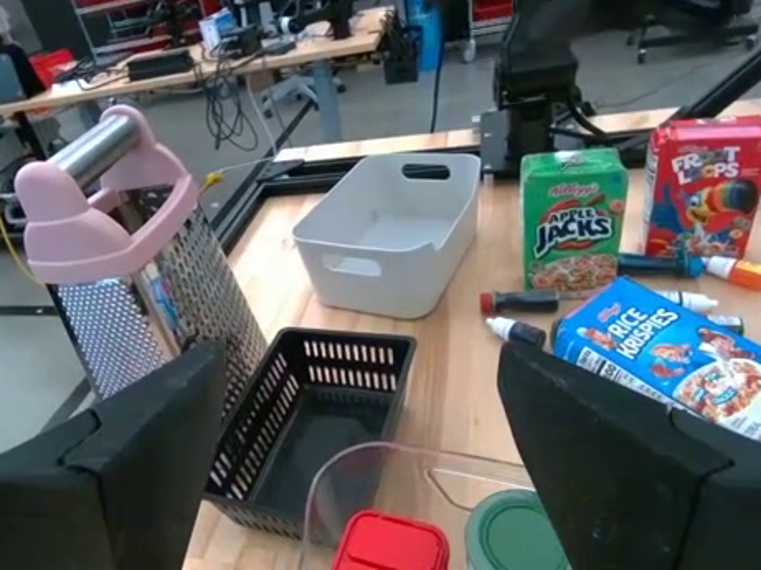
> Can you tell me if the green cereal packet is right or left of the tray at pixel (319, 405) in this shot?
Right
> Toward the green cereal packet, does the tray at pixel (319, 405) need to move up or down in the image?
Up
